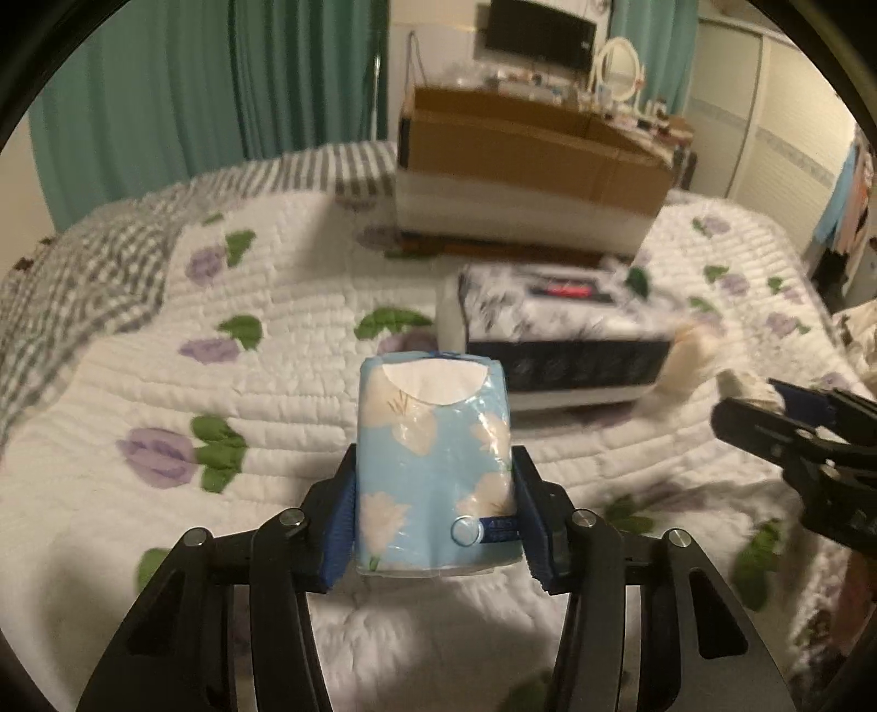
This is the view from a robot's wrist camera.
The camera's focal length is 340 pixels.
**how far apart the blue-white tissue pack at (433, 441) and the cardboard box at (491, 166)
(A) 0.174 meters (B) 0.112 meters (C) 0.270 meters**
A

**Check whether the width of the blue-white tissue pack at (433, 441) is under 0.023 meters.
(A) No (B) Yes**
A

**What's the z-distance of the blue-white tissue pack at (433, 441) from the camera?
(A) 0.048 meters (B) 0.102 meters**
B

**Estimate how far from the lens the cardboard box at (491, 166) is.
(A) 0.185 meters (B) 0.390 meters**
A

